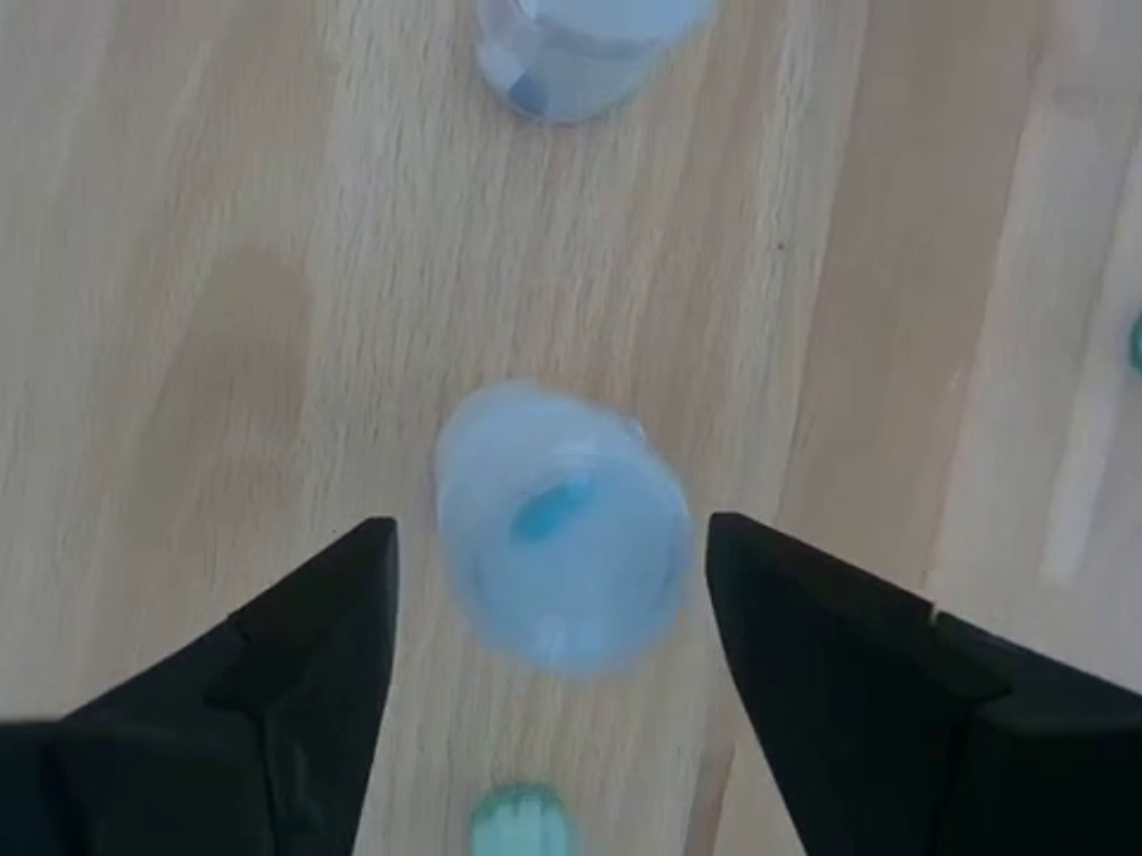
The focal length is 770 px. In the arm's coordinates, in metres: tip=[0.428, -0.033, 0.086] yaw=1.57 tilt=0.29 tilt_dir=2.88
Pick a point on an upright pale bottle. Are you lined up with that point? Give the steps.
Upright pale bottle: pixel (560, 552)
Going straight down, the gripper lands at: (562, 553)
Gap right in the image ≈ -0.002 m
Gap up in the image ≈ 0.004 m
Image right, in the arm's axes = (cos(yaw), sin(yaw)) = (cos(1.57), sin(1.57)) = (0.001, 1.000)
Image up, in the arm's axes = (-sin(yaw), cos(yaw)) = (-1.000, 0.001)
Move = gap right × image right + gap up × image up = -0.002 × (0.001, 1.000) + 0.004 × (-1.000, 0.001) = (-0.004, -0.002) m
New position = tip + move = (0.428, -0.033) + (-0.004, -0.002) = (0.424, -0.035) m
Length of the move = √((-0.004)² + (-0.002)²) = 0.004 m
Lined up (within 0.02 m)? 0.004 < 0.02, so yes
